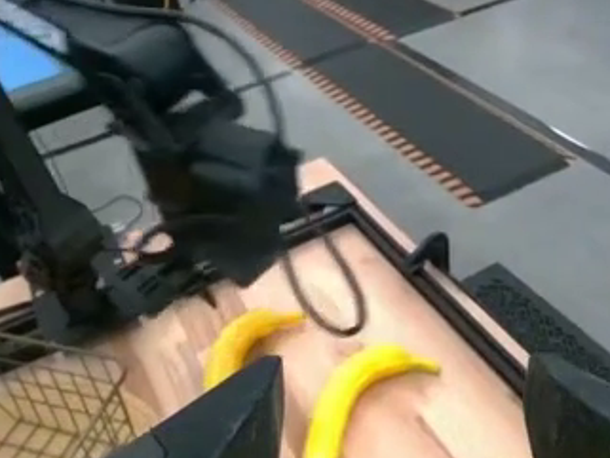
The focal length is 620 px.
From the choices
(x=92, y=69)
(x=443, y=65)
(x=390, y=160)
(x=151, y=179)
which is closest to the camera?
(x=92, y=69)

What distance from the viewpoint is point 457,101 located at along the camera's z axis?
293.1 centimetres

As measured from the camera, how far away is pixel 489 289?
1.111 metres

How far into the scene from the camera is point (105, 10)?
0.477m

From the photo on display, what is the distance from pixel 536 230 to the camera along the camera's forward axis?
2125 mm

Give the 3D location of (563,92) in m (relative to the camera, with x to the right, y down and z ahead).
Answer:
(1.216, -0.641, 2.859)

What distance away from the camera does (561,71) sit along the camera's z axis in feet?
9.929

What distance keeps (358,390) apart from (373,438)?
0.164 ft

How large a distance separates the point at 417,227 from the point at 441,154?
495mm

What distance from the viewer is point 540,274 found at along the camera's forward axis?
195.2 centimetres

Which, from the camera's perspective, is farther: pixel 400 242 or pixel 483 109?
pixel 483 109

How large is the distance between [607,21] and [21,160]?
3.558 meters

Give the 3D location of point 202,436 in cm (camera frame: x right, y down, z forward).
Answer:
(-1.2, 2.5, 7.2)

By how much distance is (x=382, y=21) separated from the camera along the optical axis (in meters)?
3.810

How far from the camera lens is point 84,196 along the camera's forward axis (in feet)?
8.700

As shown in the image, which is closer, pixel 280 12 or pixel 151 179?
pixel 151 179

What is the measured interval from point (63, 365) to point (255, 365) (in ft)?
2.384

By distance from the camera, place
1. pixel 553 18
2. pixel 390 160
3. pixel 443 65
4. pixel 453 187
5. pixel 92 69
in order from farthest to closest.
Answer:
pixel 553 18 > pixel 443 65 > pixel 390 160 > pixel 453 187 > pixel 92 69

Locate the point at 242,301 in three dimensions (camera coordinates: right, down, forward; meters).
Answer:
(-0.079, 0.094, 0.795)

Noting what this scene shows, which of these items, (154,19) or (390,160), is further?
(390,160)

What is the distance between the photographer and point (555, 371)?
0.092 meters

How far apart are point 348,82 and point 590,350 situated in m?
2.475

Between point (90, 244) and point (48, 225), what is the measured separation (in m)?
0.054
